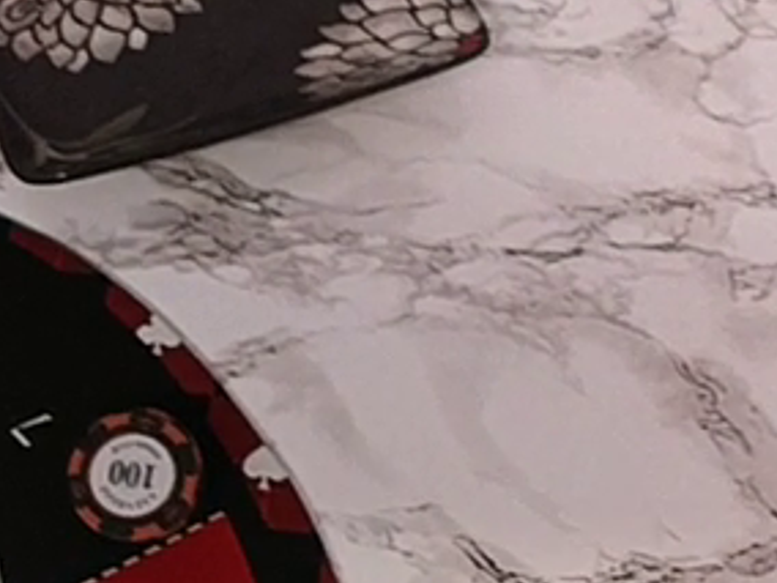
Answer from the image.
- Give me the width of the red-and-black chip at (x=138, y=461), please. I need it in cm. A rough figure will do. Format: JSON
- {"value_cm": 4}
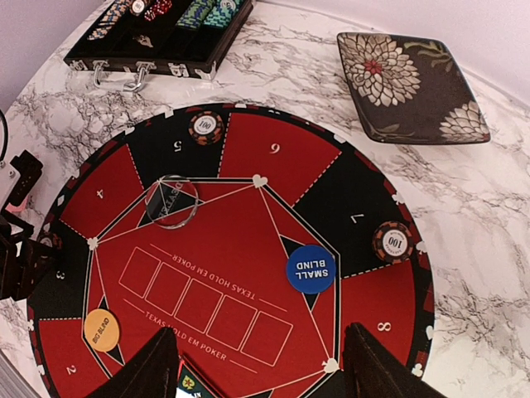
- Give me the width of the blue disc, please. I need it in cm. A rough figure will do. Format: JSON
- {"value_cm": 5}
